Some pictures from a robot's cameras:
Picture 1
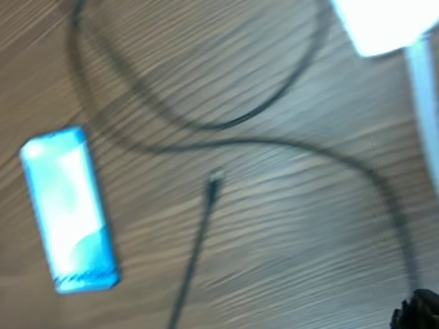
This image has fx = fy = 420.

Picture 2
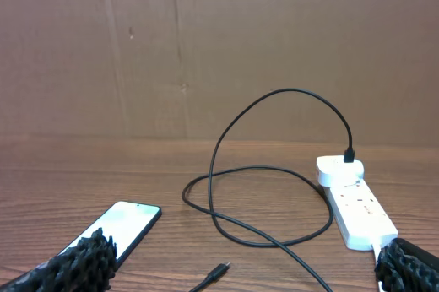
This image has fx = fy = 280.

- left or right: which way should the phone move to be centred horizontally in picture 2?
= right
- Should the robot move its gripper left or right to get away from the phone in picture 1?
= right
